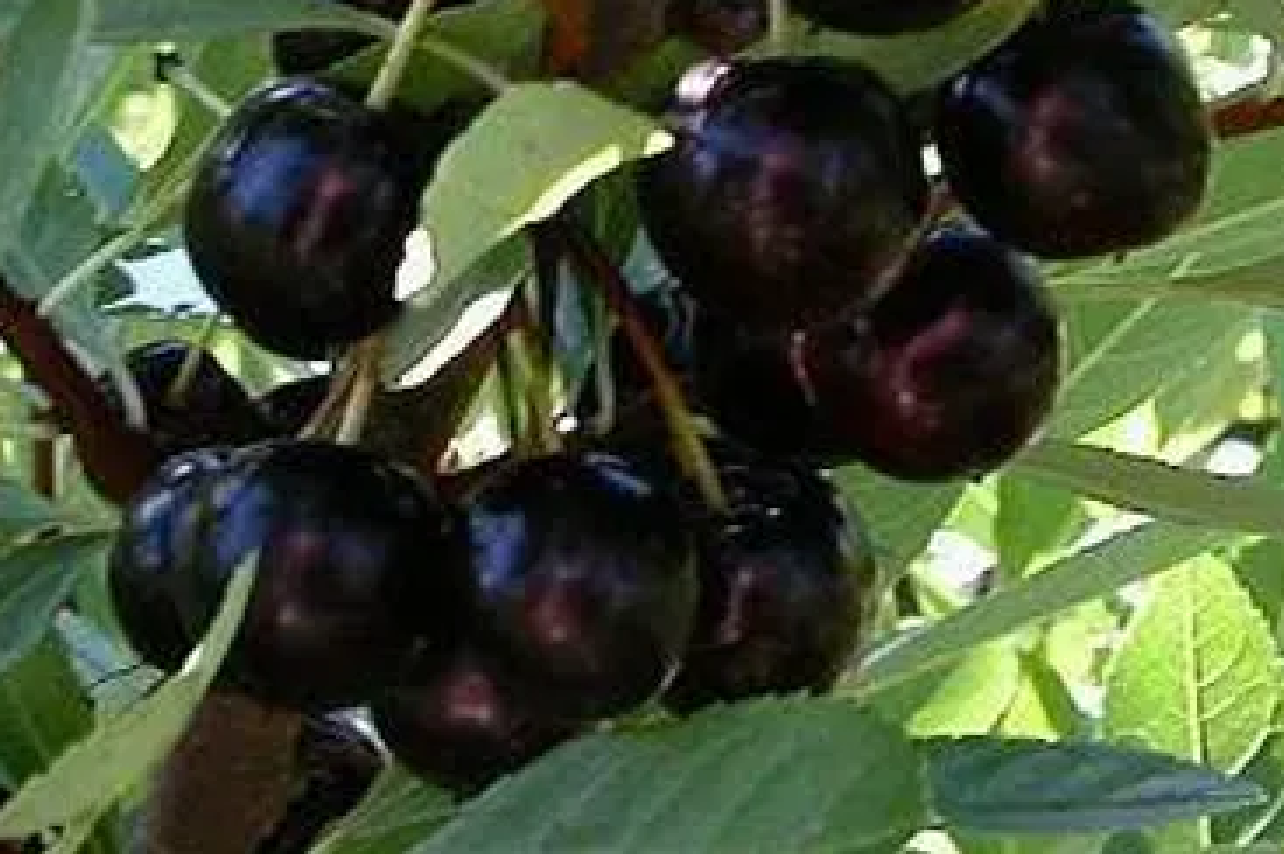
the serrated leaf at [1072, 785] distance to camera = 366 mm
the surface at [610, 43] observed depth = 344 mm
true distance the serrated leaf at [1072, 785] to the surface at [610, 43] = 56 mm
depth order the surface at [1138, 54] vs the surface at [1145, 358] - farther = the surface at [1145, 358]
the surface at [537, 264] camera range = 344 mm
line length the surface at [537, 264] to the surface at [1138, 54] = 35 mm
